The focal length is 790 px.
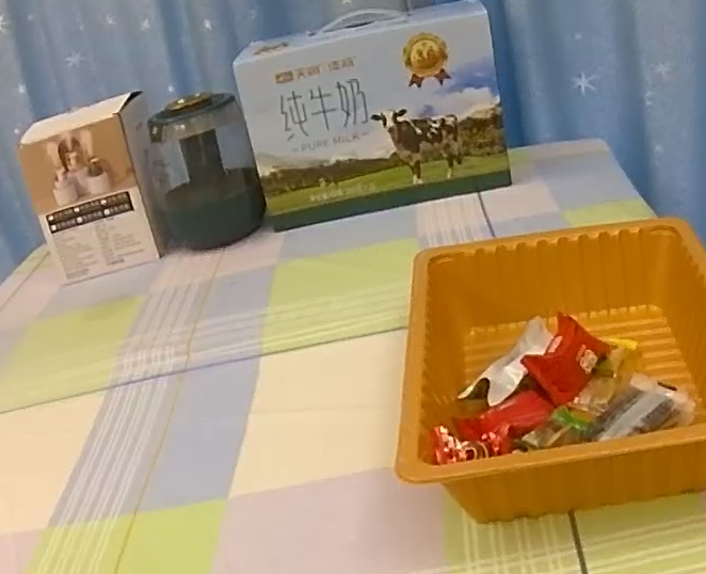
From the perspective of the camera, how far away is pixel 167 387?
0.667 metres

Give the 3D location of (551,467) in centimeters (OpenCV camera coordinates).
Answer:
(9.9, 9.0, 38.7)

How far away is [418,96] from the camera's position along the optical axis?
846mm

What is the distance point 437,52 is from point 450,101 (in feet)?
0.185

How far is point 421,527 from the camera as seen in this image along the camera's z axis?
1.487 feet

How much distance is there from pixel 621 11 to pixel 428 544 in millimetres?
768

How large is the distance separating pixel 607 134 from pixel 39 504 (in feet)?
2.679

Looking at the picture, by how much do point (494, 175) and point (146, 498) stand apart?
0.527m

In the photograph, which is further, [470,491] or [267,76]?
[267,76]

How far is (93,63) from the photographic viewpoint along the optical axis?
1.225 metres

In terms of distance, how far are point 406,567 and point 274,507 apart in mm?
111

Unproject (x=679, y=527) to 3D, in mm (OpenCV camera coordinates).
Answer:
(178, 130, 399)

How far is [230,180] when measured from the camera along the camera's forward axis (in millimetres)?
913

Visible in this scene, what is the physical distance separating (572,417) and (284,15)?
868 millimetres

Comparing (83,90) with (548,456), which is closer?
(548,456)

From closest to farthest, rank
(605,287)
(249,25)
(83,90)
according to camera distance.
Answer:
(605,287) → (249,25) → (83,90)

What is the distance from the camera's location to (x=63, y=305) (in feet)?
2.903

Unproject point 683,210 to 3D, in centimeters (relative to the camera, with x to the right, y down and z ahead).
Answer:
(44.0, -11.4, 102.3)

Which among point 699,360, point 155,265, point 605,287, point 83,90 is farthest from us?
point 83,90

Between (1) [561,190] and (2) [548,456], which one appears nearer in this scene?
(2) [548,456]

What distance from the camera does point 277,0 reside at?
3.715 ft

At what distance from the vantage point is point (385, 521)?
1.529 ft

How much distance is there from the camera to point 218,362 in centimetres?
68.5
